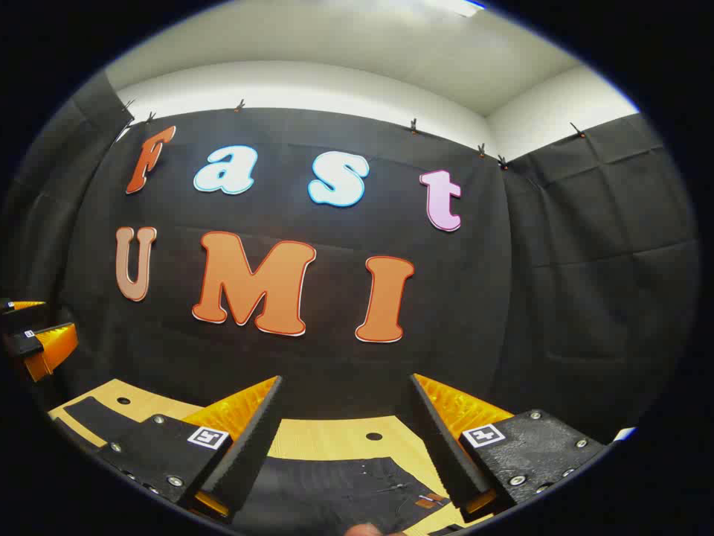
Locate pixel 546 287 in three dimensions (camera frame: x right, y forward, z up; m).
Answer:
(0.748, 0.721, -0.079)

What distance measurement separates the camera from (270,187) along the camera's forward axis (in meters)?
0.698

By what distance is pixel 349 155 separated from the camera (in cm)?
81.0

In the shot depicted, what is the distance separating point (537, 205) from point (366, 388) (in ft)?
3.722

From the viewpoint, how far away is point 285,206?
694 mm

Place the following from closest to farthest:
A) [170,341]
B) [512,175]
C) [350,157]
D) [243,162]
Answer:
[170,341], [243,162], [350,157], [512,175]

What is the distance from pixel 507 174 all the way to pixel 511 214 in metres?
0.305

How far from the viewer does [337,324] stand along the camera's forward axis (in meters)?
0.671

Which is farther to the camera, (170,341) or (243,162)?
(243,162)

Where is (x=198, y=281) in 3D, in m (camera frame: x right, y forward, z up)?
(-0.461, 0.591, -0.043)

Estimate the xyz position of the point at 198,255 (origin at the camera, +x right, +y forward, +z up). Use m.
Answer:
(-0.469, 0.598, 0.045)

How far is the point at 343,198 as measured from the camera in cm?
75.0

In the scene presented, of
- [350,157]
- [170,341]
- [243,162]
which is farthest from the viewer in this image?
[350,157]

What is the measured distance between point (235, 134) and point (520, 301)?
4.465 ft

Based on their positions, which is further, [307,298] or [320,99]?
[320,99]

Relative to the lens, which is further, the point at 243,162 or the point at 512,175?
the point at 512,175

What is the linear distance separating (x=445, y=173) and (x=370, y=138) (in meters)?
0.359

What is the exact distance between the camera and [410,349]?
2.428 feet

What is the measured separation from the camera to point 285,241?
662mm

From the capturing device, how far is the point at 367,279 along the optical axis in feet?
2.349

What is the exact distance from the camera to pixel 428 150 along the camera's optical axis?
3.035 ft

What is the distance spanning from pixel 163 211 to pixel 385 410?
110.7 centimetres

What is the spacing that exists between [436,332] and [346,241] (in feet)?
1.520
